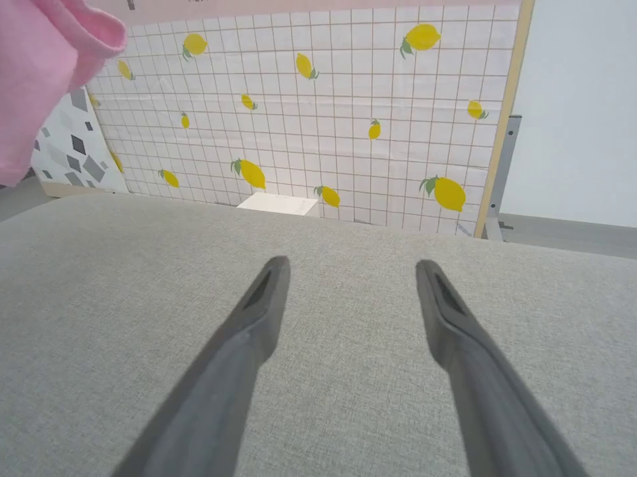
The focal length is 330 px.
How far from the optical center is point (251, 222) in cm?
43.0

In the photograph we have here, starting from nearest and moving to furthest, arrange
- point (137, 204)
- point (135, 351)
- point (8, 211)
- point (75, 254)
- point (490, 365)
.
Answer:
point (490, 365), point (135, 351), point (75, 254), point (137, 204), point (8, 211)

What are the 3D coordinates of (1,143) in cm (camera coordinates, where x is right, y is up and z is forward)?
(-24.7, 7.4, 26.2)

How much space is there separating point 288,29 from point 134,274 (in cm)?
69.7

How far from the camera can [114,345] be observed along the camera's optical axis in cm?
26.3

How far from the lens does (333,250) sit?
35.9cm

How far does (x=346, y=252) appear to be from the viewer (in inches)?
13.97

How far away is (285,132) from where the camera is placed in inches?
36.12

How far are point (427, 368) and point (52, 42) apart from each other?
14.44 inches

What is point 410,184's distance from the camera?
853 mm

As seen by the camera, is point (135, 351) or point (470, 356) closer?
point (470, 356)

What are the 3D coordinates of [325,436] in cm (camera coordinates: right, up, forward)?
(0.4, -11.5, 19.0)

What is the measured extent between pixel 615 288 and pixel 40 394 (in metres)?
0.471

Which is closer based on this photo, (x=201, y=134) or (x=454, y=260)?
(x=454, y=260)

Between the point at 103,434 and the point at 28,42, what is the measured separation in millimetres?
277

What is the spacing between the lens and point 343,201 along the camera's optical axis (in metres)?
0.961

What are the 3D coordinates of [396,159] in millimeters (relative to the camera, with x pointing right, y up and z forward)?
(203, 203, 835)

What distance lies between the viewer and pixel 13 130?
0.260m

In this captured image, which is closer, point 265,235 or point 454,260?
point 454,260

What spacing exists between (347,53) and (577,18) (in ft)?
1.711

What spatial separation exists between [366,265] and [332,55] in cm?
63.7

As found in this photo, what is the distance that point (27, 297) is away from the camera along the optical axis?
32.4 cm

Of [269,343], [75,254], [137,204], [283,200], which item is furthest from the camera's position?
[283,200]
